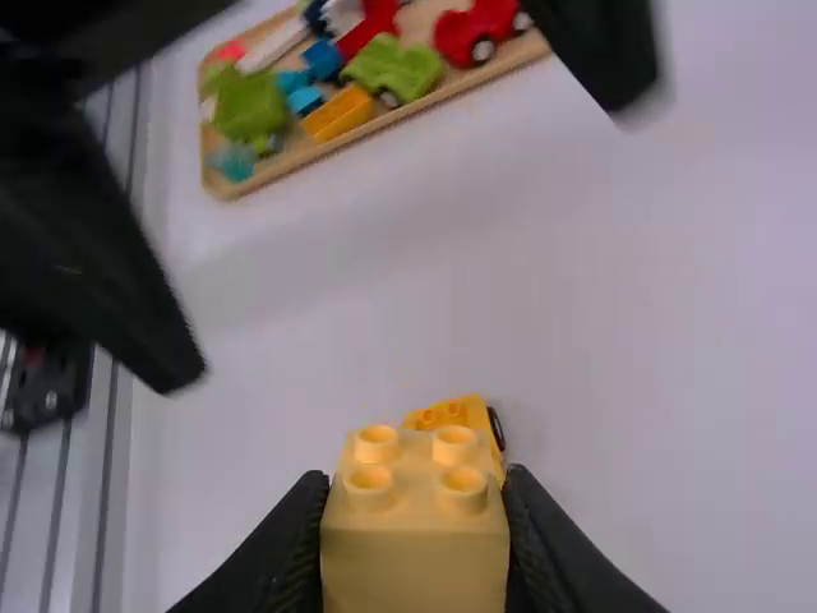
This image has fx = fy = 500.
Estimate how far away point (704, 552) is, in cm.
24.9
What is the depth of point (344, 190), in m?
0.447
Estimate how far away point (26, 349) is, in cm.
39.6
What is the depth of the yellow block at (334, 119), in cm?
47.8
